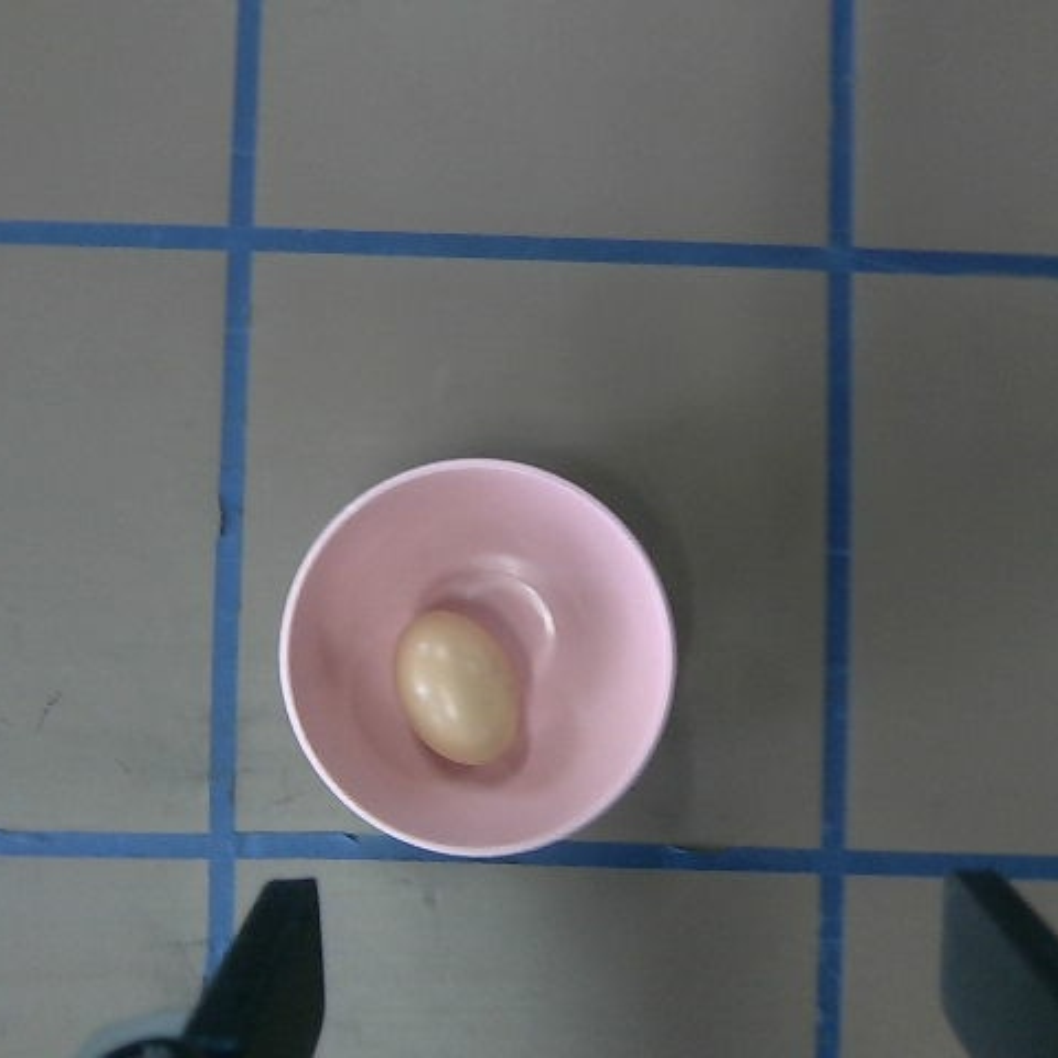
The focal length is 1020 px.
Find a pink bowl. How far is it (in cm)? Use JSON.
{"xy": [497, 541], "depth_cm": 39.6}
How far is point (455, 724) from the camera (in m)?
0.371
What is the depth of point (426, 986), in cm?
40.4
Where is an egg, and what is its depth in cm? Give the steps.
Pixel: (457, 684)
Endpoints: (403, 635), (512, 744)
Size in pixels = √((512 - 403)² + (744 - 635)²) = 154 px
Physical size ≈ 5.7 cm
Distance from the camera = focal length × physical size / size in pixels = 1020 × 5.7 / 154 = 37.8 cm
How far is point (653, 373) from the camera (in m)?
0.410
